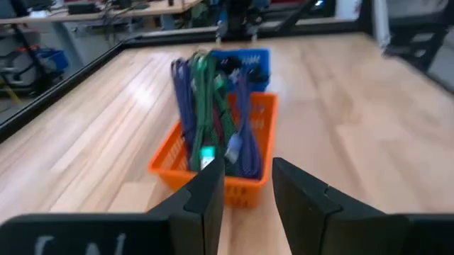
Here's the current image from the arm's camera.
Along the tool axis, the orange basket at (250, 188) sits beyond the tool tip by 71 mm.
The gripper is lined up with the blue basket at (254, 57) once it moves 38 mm to the right and 36 mm up.
Lining up the fingers on the orange basket at (250, 188) means moving them 8 mm to the right and 59 mm down.
The approach-axis offset between the TCP and the blue basket at (254, 57) is 374 mm.
